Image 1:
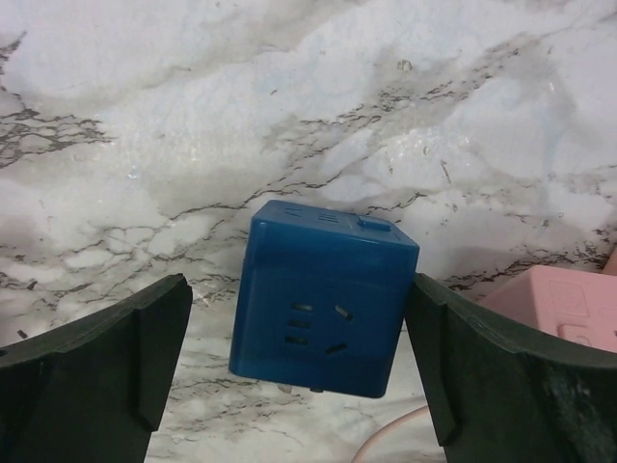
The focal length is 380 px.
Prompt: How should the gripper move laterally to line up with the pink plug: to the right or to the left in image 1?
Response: right

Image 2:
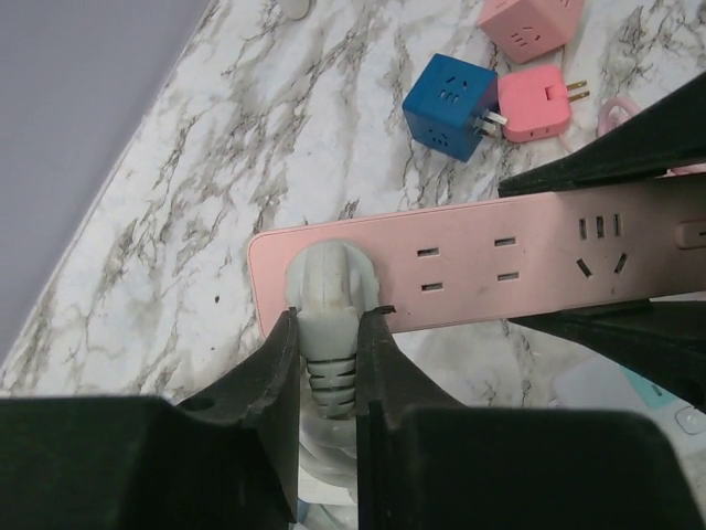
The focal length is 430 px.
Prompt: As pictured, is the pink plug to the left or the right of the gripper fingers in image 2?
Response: right

